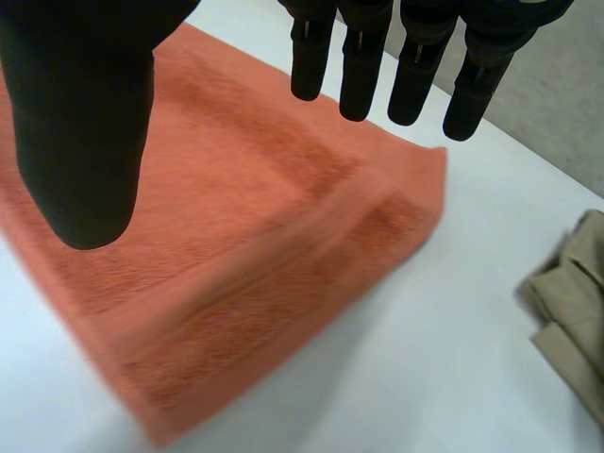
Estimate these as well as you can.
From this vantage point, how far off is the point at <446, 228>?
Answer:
13.2 in
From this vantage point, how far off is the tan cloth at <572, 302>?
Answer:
10.4 in
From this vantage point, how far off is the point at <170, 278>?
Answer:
8.1 in
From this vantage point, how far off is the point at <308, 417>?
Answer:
7.1 in
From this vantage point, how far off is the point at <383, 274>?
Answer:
10.4 in
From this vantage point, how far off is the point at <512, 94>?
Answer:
22.9 in
